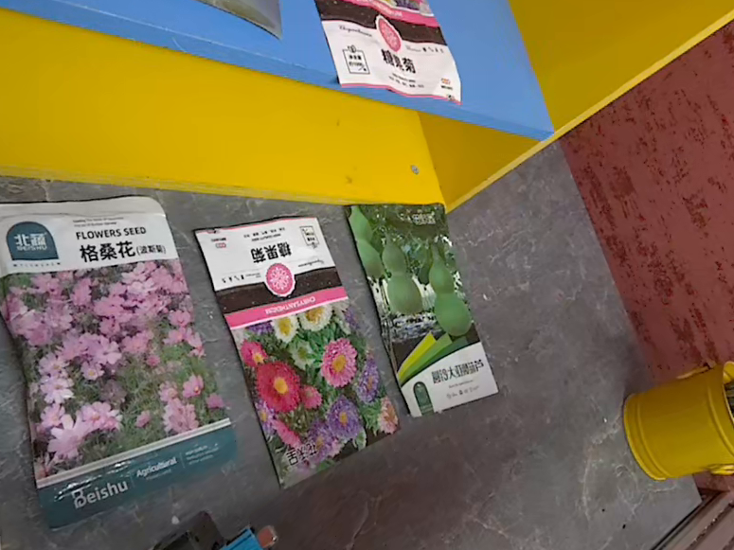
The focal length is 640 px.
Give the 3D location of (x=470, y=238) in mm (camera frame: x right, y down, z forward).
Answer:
(106, -35, 644)

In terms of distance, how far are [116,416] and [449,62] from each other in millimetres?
303

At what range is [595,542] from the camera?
591mm

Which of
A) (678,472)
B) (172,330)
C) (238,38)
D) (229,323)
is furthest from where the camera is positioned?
(678,472)

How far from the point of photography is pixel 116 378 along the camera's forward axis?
1.213ft

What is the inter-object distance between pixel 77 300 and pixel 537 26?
0.409m

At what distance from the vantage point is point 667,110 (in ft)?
2.633

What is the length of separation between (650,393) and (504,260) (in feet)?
0.713

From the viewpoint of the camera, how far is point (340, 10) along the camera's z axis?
15.48 inches

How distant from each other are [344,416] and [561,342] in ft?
1.013

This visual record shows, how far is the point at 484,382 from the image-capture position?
0.571 meters

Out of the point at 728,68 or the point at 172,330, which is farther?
the point at 728,68

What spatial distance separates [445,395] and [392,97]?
9.61 inches

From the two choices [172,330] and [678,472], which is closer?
[172,330]

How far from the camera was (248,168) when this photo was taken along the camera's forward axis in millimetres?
484

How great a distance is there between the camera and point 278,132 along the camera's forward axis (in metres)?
0.516

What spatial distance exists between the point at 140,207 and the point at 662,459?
0.567 m

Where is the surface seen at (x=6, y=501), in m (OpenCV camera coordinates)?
(-0.176, 0.104, 0.323)

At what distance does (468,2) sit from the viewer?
510mm

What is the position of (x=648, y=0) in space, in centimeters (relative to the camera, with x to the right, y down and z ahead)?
(21.0, -19.1, 46.5)

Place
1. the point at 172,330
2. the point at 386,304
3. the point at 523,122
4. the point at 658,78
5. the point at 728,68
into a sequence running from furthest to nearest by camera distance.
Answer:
the point at 658,78, the point at 728,68, the point at 386,304, the point at 523,122, the point at 172,330

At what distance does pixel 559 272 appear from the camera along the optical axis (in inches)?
28.68

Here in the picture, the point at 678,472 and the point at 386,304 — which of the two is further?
the point at 678,472
